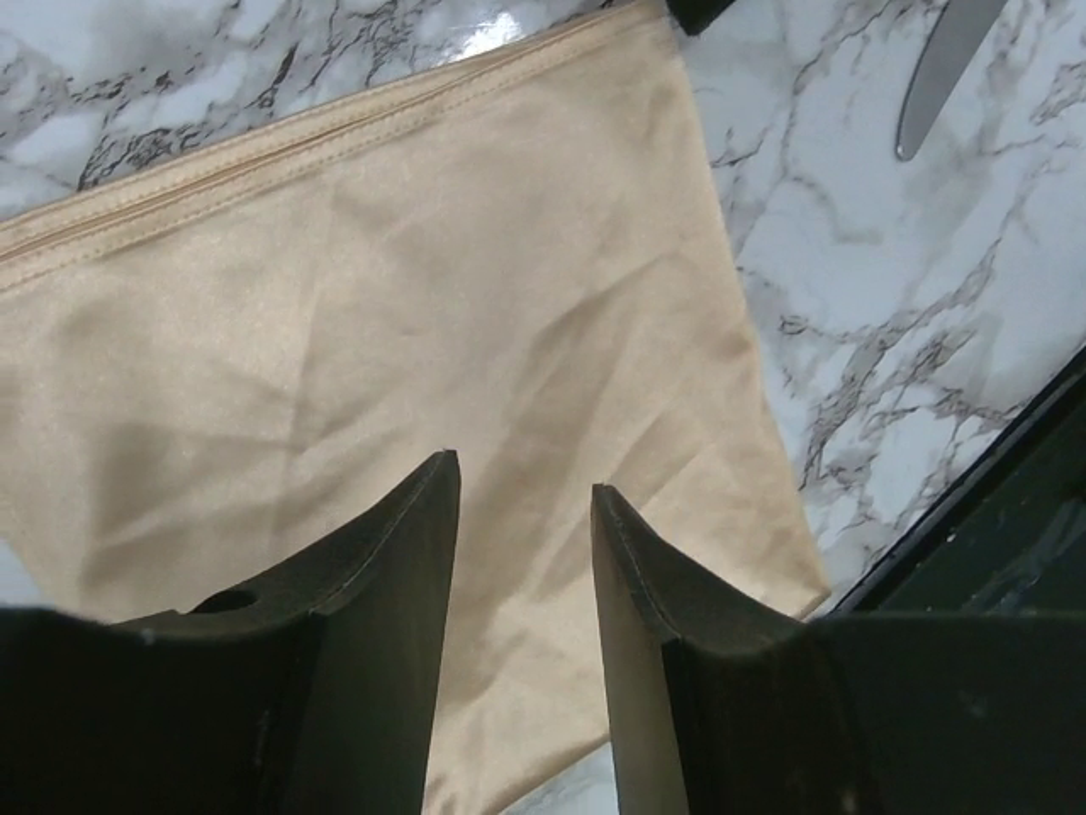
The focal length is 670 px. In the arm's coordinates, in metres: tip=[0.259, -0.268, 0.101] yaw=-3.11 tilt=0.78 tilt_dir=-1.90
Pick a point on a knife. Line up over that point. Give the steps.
Knife: pixel (929, 89)
Spot straight below the gripper: (448, 434)
Error right in the image: about 0.197 m
Error up in the image: about 0.130 m
Image right, in the arm's axes = (cos(yaw), sin(yaw)) = (cos(-3.11), sin(-3.11)) = (-1.000, -0.032)
Image up, in the arm's axes = (-sin(yaw), cos(yaw)) = (0.032, -1.000)
Move = error right * image right + error up * image up = 0.197 * (-1.000, -0.032) + 0.130 * (0.032, -1.000) = (-0.193, -0.136) m
Target = tip + move = (0.259, -0.268) + (-0.193, -0.136) = (0.066, -0.404) m
Length of the move = sqrt((-0.193)^2 + (-0.136)^2) = 0.236 m
Lined up to begin with (within 0.02 m)? 0.236 >= 0.02, so no
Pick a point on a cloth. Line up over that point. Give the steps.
Cloth: pixel (469, 255)
Spot straight below the gripper: (448, 434)
Error right in the image: about 0.008 m
Error up in the image: about 0.060 m
Image right, in the arm's axes = (cos(yaw), sin(yaw)) = (cos(-3.11), sin(-3.11)) = (-1.000, -0.032)
Image up, in the arm's axes = (-sin(yaw), cos(yaw)) = (0.032, -1.000)
Move = error right * image right + error up * image up = 0.008 * (-1.000, -0.032) + 0.060 * (0.032, -1.000) = (-0.006, -0.060) m
Target = tip + move = (0.259, -0.268) + (-0.006, -0.060) = (0.253, -0.328) m
Length of the move = sqrt((-0.006)^2 + (-0.060)^2) = 0.060 m
Lined up to begin with (within 0.02 m)? 0.060 >= 0.02, so no
